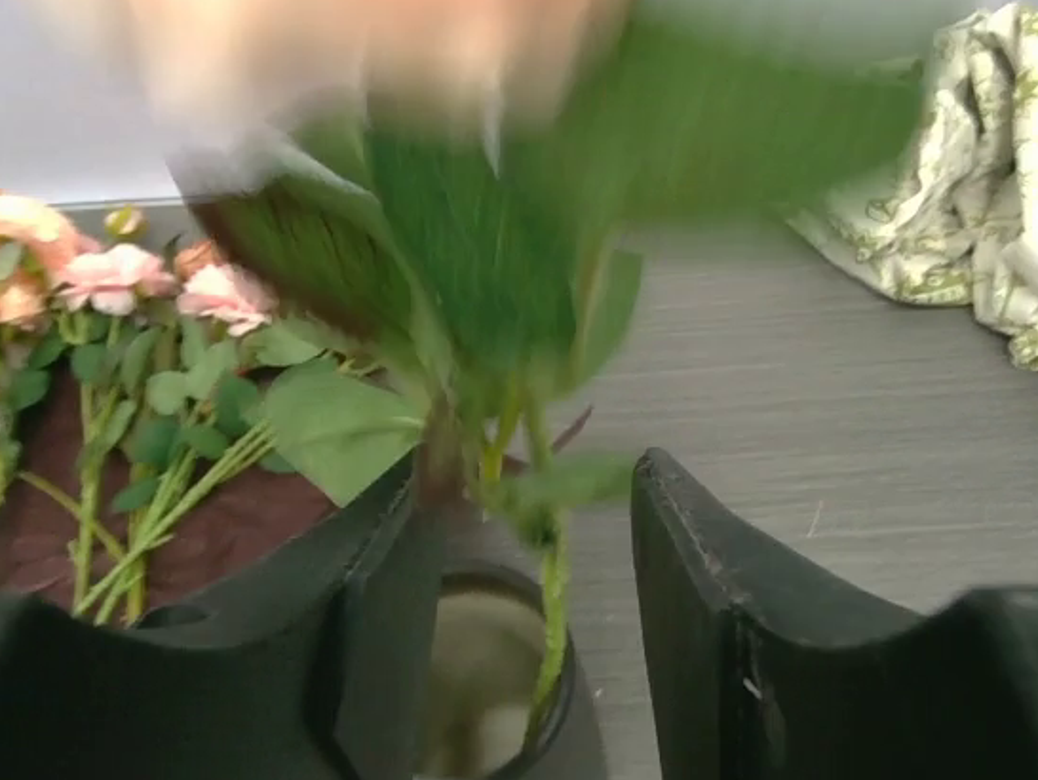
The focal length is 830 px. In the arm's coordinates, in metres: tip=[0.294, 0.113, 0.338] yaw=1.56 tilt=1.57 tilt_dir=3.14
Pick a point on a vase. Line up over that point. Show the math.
Vase: at (491, 769)
Going straight down, the gripper lands at: (564, 672)
Offset right in the picture ≈ -0.021 m
Offset up in the picture ≈ -0.023 m
Picture right, in the arm's axes = (cos(yaw), sin(yaw)) = (cos(1.56), sin(1.56)) = (0.011, 1.000)
Picture up, in the arm's axes = (-sin(yaw), cos(yaw)) = (-1.000, 0.011)
Move = offset right × picture right + offset up × picture up = -0.021 × (0.011, 1.000) + (-0.023) × (-1.000, 0.011) = (0.023, -0.021) m
Goal = tip + move = (0.294, 0.113) + (0.023, -0.021) = (0.317, 0.092) m
Length of the move = √(0.023² + (-0.021)²) = 0.031 m
Lined up before the move (within 0.02 m)? 0.031 ≥ 0.02, so no
